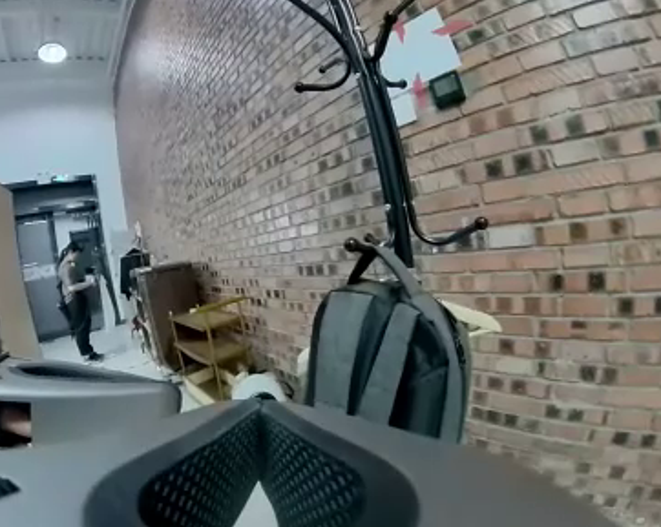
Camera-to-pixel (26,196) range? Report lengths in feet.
Around 10 feet.
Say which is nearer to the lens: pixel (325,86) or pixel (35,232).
Pixel (325,86), it seems.
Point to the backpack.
(386,360)
